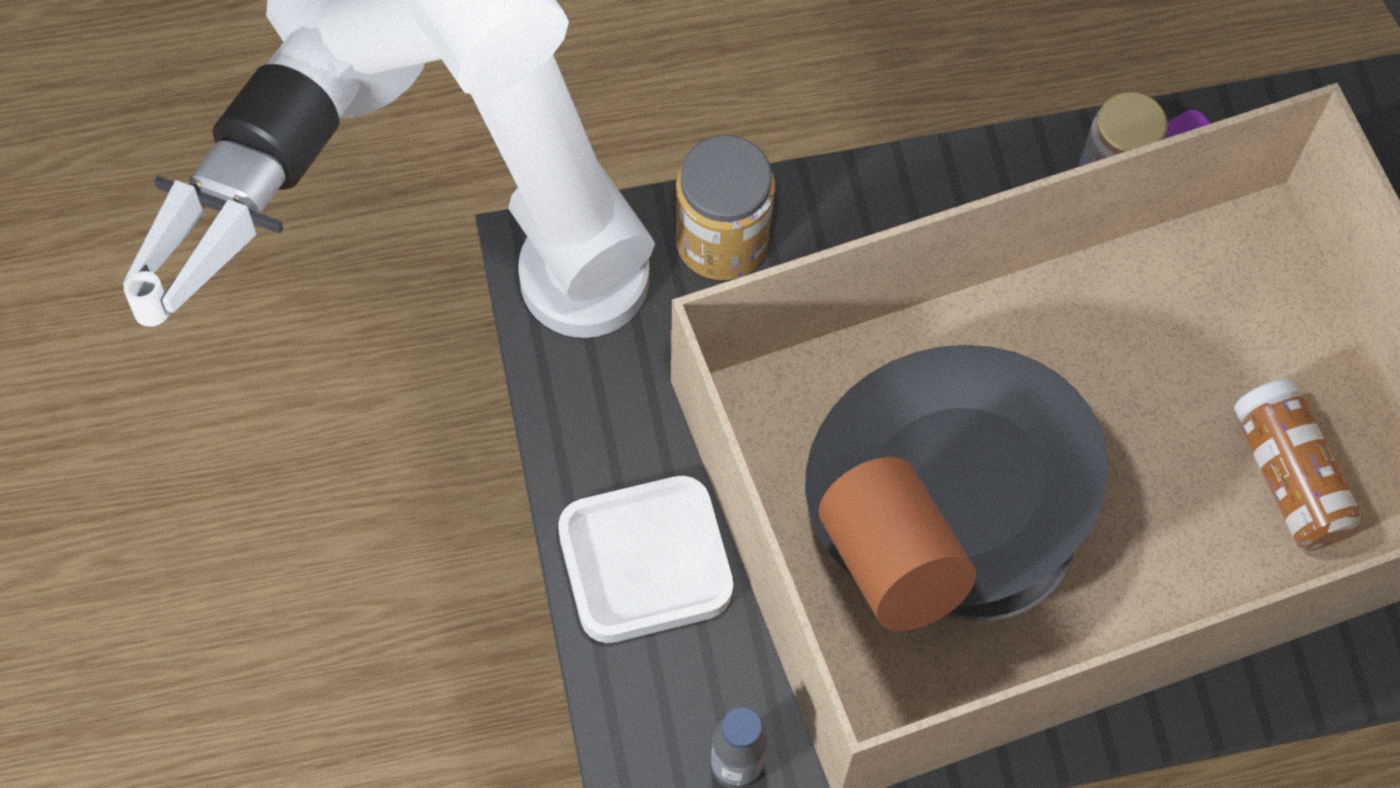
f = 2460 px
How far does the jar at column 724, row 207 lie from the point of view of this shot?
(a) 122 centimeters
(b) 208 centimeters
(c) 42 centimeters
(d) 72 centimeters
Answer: (b) 208 centimeters
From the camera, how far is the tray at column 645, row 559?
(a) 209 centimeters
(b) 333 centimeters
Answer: (a) 209 centimeters
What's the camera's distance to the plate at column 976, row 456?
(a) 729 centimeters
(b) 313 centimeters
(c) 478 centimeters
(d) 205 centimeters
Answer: (d) 205 centimeters
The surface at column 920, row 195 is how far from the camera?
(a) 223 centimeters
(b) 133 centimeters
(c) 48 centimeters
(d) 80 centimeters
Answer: (a) 223 centimeters
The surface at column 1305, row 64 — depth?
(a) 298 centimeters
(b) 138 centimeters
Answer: (a) 298 centimeters
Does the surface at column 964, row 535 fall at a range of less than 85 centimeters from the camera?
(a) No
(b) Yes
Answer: (a) No
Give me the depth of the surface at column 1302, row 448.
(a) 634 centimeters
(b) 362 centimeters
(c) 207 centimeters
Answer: (c) 207 centimeters
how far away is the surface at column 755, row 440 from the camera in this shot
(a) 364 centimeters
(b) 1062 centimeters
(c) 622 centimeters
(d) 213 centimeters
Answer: (d) 213 centimeters
